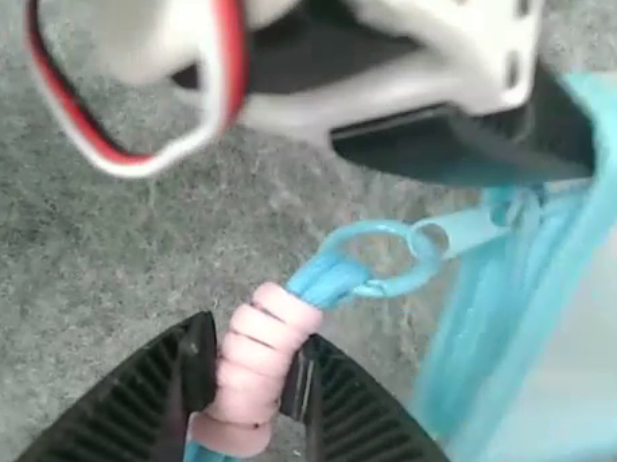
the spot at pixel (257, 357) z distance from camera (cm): 12.3
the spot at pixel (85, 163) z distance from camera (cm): 20.9
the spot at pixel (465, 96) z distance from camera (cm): 8.9
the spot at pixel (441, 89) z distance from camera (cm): 8.7
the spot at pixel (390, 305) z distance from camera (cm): 22.7
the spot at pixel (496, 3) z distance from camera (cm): 8.7
